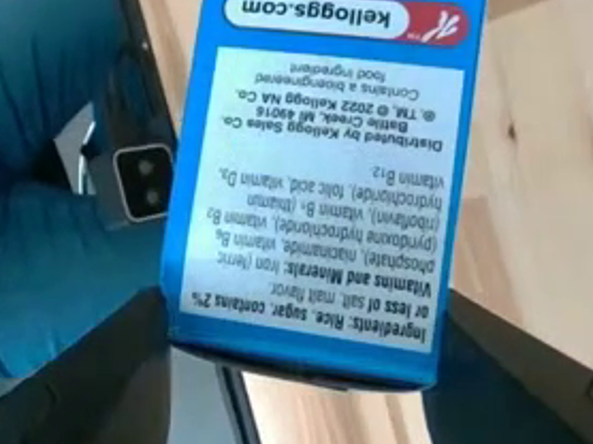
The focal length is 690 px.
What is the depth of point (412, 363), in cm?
9.4
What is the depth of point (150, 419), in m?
0.088
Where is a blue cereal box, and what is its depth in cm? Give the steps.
Position in the image: (323, 154)
Opposite edges: (192, 69), (469, 106)
Size in pixels = sqrt((469 - 192)^2 + (106 - 69)^2) = 279 px
Real size ≈ 4.1 cm
Distance from the camera = focal length * real size / size in pixels = 690 * 4.1 / 279 = 10.1 cm
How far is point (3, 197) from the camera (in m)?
0.831
